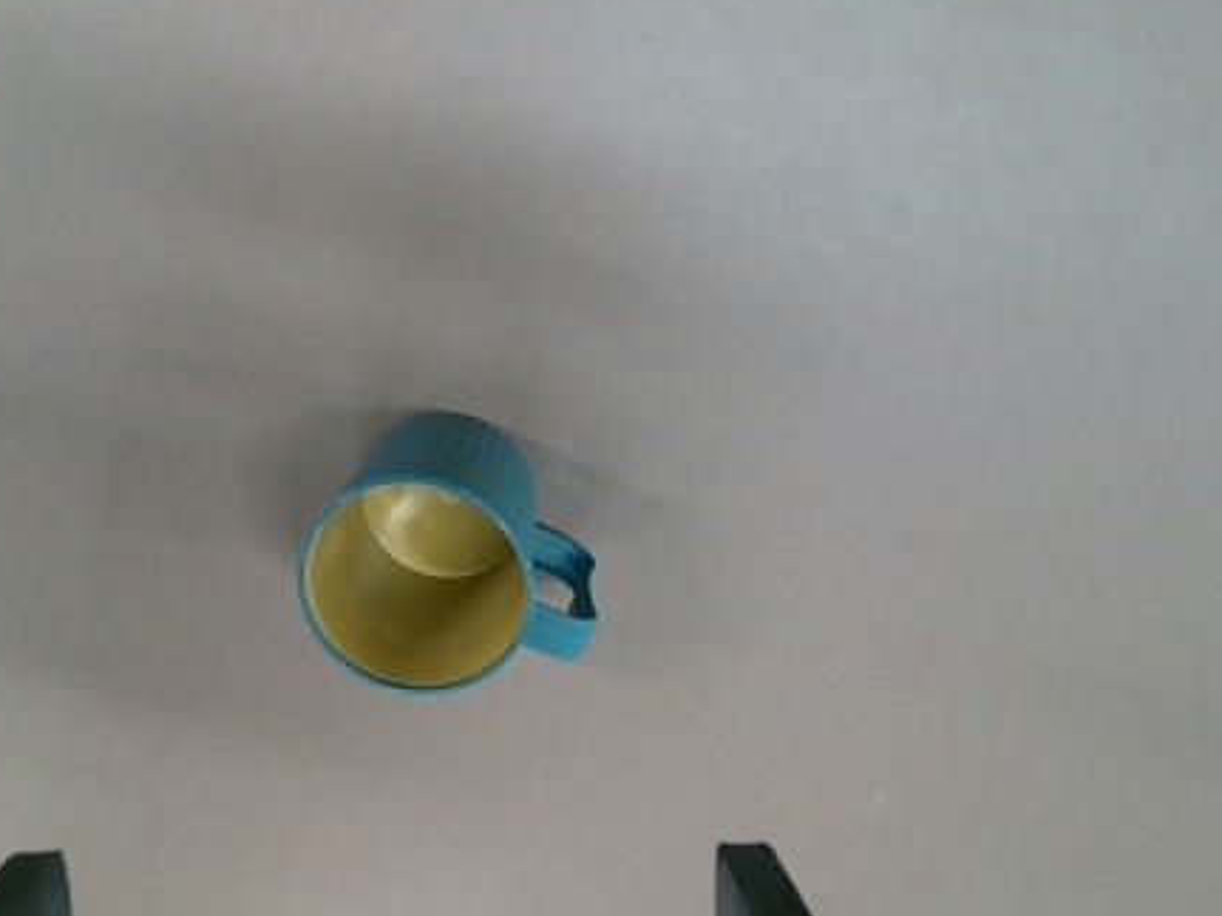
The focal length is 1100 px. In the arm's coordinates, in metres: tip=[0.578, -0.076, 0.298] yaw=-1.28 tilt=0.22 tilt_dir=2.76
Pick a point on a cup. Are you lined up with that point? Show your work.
Cup: at (438, 591)
Where the gripper would land: (531, 407)
Error right in the image ≈ -0.037 m
Error up in the image ≈ -0.076 m
Image right, in the arm's axes = (cos(yaw), sin(yaw)) = (cos(-1.28), sin(-1.28)) = (0.287, -0.958)
Image up, in the arm's axes = (-sin(yaw), cos(yaw)) = (0.958, 0.287)
Move = error right · image right + error up · image up = -0.037 · (0.287, -0.958) + (-0.076) · (0.958, 0.287) = (-0.083, 0.014) m
Target = tip + move = (0.578, -0.076) + (-0.083, 0.014) = (0.495, -0.062) m
Distance to move = √((-0.083)² + 0.014²) = 0.084 m
Lined up (within 0.02 m)? 0.084 ≥ 0.02, so no
